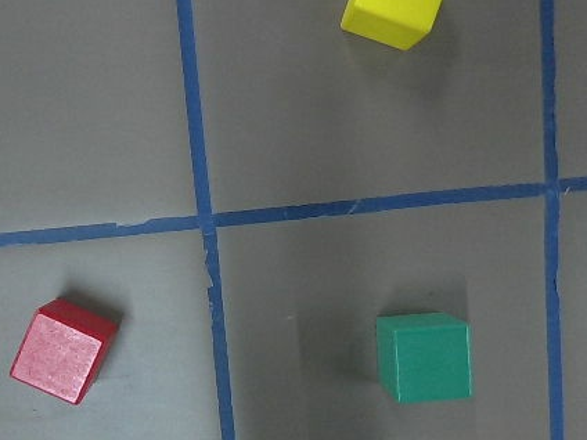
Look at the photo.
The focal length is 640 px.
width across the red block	2.0 inches
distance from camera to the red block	16.1 inches
